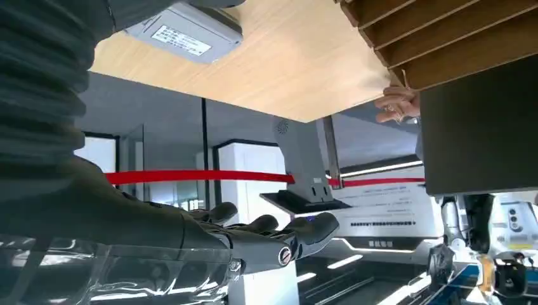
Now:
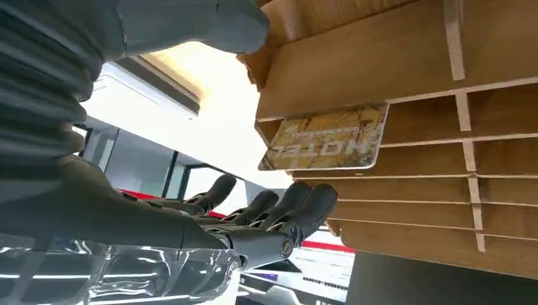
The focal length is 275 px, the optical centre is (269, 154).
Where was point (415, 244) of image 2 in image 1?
[480, 56]
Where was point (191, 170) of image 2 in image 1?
[219, 150]
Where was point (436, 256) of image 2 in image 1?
[503, 56]
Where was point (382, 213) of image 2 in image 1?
[444, 35]
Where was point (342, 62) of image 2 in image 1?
out of view
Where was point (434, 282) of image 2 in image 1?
[502, 97]
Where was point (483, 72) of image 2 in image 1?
out of view
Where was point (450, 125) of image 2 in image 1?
out of view
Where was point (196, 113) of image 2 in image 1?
[241, 34]
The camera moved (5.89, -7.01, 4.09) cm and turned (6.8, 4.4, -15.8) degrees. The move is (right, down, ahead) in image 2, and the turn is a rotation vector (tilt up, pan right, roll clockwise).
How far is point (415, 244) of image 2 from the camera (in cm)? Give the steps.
Match in image 1: (480, 56)
Lens distortion: small
Corrected for the turn = (480, 56) rotated by (-6.8, -4.4, 15.8) degrees = (457, 148)
Disparity in y = 148 - 244 = -96 px
Pixels from centre = 148 - 154 = -6 px
Depth = (focal length * move down - pixels from centre * move ahead) / disparity = (275 * (-7.01) - (-6) * 4.09) / (-96) = (-1927.75 - (-24.54)) / (-96) = -1903.21 / (-96) = 19.8 cm
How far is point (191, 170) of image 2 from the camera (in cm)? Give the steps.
Match in image 1: (219, 150)
Lens distortion: small
Corrected for the turn = (219, 150) rotated by (-6.8, -4.4, 15.8) degrees = (195, 166)
Disparity in x = 195 - 191 = 4 px, too small to triangulate
Depth by eye ~ 399.1 cm
